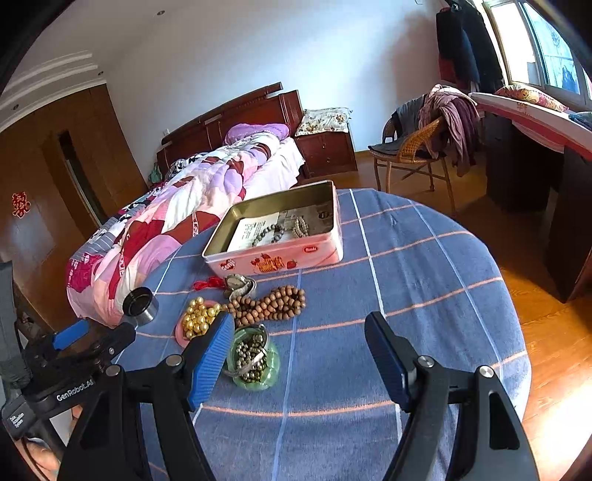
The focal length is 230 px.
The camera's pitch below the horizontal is 31°.
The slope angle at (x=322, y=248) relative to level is 88°.
